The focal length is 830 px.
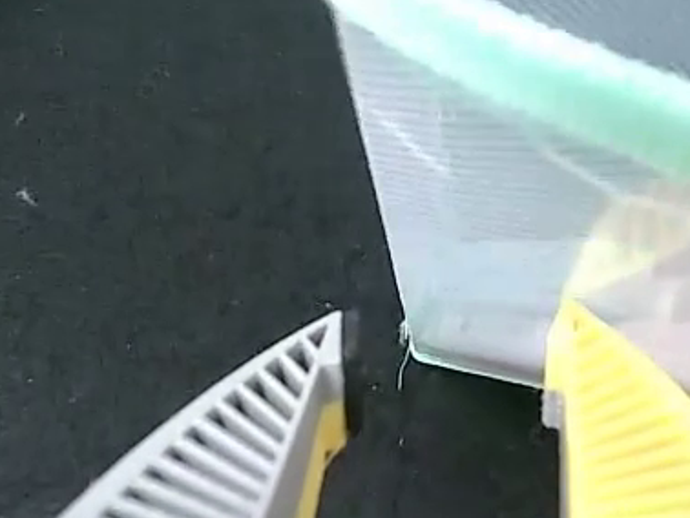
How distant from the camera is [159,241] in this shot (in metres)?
0.305

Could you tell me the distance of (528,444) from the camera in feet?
0.842

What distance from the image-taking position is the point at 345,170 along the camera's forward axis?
316mm

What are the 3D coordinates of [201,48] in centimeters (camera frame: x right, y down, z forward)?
(-6.2, -9.1, 35.6)

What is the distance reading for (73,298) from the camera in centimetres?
29.6

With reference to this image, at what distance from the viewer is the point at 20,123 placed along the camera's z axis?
0.340m

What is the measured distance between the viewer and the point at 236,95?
340mm

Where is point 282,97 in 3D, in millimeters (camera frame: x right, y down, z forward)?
(-26, -66, 338)

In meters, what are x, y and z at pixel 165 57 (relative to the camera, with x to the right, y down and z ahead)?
(-0.077, -0.086, 0.355)

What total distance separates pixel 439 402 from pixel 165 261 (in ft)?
0.359

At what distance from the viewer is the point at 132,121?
13.26 inches

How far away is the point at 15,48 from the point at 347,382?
0.301 m

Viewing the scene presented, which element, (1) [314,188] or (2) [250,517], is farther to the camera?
(1) [314,188]

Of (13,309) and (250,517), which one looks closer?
(250,517)

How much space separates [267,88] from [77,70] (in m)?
0.082

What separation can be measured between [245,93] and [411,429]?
157 mm

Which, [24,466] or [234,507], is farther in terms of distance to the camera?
[24,466]

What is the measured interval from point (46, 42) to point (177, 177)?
10.0cm

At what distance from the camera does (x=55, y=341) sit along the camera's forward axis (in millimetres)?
288

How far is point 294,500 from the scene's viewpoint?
0.342 ft

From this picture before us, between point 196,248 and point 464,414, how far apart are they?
0.368ft
